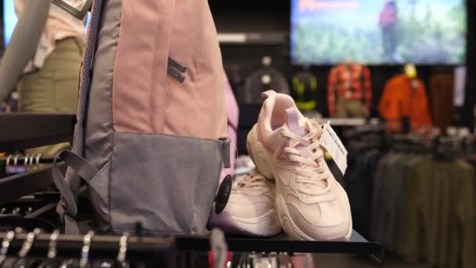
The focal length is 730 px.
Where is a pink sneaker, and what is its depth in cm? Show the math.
Position in the image: (298, 172)
Opposite edges: (264, 92), (329, 240)
Apparent size = sqrt((329 - 264)^2 + (240 - 92)^2) = 162 px
Actual size: about 22.8 cm
Depth = focal length * actual size / apparent size = 730 * 22.8 / 162 = 102.7 cm
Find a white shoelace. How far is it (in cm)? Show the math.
Position in the image: (309, 164)
Opposite edges: (306, 119), (315, 194)
Apparent size = sqrt((315 - 306)^2 + (194 - 119)^2) = 76 px
Actual size: about 10.7 cm
Depth = focal length * actual size / apparent size = 730 * 10.7 / 76 = 102.8 cm
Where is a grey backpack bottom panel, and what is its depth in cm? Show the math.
Position in the image: (161, 182)
Opposite edges: (99, 192), (219, 173)
Apparent size = sqrt((219 - 99)^2 + (192 - 173)^2) = 121 px
Actual size: about 15.9 cm
Depth = focal length * actual size / apparent size = 730 * 15.9 / 121 = 95.9 cm
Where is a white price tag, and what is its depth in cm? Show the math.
Position in the image: (334, 146)
Opposite edges: (324, 124), (344, 173)
Apparent size = sqrt((344 - 324)^2 + (173 - 124)^2) = 53 px
Actual size: about 7.9 cm
Depth = focal length * actual size / apparent size = 730 * 7.9 / 53 = 108.8 cm
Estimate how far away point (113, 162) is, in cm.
95.5
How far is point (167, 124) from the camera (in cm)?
96.6
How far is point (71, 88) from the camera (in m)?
1.462
